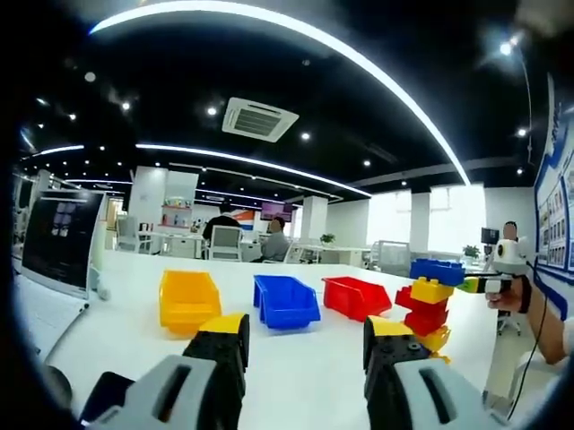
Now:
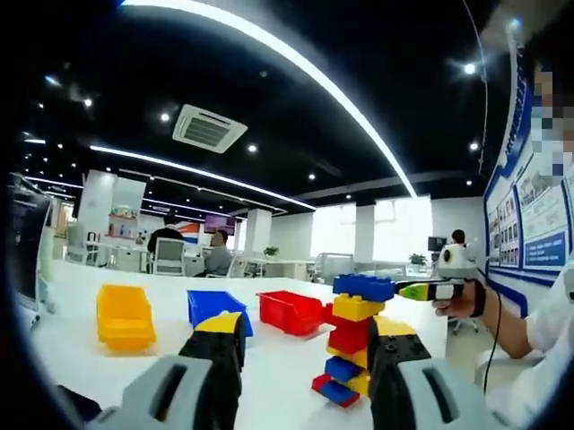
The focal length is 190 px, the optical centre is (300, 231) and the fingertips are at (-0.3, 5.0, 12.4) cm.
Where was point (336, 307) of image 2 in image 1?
[414, 290]
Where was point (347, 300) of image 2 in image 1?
[425, 283]
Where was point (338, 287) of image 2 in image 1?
[415, 271]
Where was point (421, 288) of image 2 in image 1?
[473, 281]
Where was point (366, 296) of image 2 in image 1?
[442, 280]
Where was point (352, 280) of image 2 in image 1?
[429, 265]
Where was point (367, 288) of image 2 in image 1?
[443, 272]
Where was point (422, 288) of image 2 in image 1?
[473, 282]
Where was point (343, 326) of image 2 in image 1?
[419, 309]
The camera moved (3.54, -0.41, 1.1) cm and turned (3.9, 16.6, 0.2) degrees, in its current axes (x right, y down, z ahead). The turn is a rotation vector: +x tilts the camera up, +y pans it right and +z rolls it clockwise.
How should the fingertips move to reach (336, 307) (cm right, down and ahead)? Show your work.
Match in image 1: (414, 290)
Lens distortion: too large to triangulate
Depth by eye ≈ 18.0 cm
Right of the camera ≈ 3.7 cm
Down from the camera ≈ 7.8 cm
From the fingertips = (right, down, depth) - fingertips = (3.7, 7.8, 18.0) - (-0.3, 5.0, 12.4) = (4.0, 2.8, 5.6) cm
Between the fingers? no
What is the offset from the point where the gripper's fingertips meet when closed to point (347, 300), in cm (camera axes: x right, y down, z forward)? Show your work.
Match in image 1: (425, 283)
Lens distortion: too large to triangulate
Depth by eye ≈ 17.4 cm
Right of the camera ≈ 4.7 cm
Down from the camera ≈ 6.8 cm
From the fingertips = (right, down, depth) - fingertips = (4.7, 6.8, 17.4) - (-0.3, 5.0, 12.4) = (5.0, 1.8, 5.0) cm
Between the fingers? no
